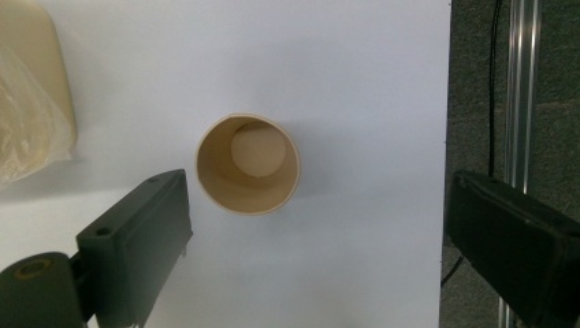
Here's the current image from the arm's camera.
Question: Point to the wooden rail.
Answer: I don't see the wooden rail anywhere in the frame.

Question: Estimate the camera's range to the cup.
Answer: Roughly 28.8 centimeters.

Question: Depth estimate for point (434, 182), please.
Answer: Roughly 29.6 centimeters.

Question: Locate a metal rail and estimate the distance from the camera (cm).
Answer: (519, 82), 94.6 centimeters

